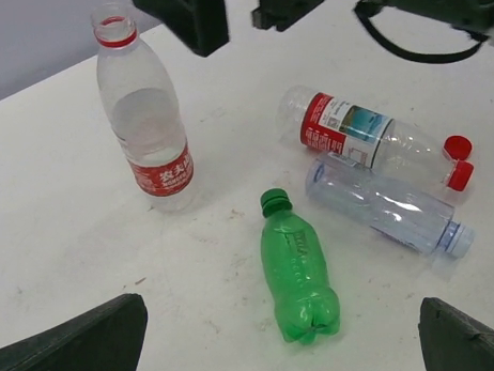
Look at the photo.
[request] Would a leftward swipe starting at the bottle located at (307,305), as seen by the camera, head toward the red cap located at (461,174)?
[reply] no
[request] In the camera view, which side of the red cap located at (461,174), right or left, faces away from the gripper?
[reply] right
